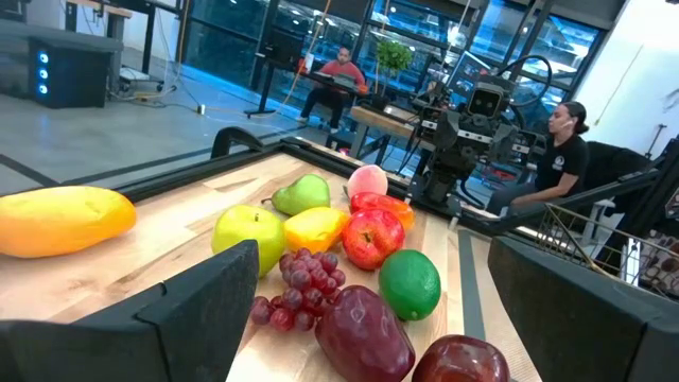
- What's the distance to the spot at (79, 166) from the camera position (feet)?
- Approx. 6.8 feet.
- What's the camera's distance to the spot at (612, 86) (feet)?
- Approx. 12.7 feet.
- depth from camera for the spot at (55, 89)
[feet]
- Approx. 8.6 feet.
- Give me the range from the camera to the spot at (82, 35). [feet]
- Approx. 9.1 feet.
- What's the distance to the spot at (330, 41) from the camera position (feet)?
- Approx. 14.1 feet.
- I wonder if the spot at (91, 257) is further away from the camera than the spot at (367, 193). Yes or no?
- No.
